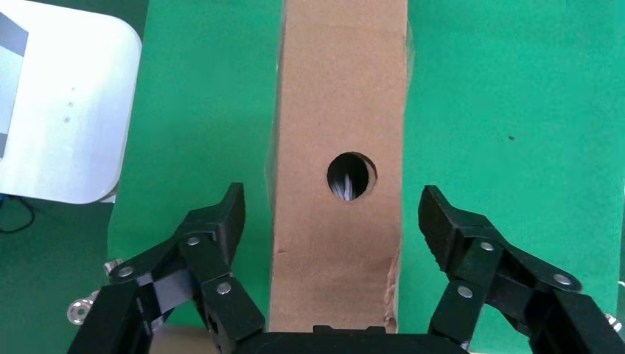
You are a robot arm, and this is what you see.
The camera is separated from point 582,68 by 0.389 metres.
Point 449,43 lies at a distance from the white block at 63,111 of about 0.498 metres.
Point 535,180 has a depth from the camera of 0.381 metres.
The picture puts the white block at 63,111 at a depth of 0.409 metres.
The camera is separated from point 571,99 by 0.386 metres.
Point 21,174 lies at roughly 0.405 metres from the camera.
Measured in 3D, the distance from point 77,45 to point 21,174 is 0.180 metres.
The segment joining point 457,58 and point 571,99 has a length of 0.146 metres.
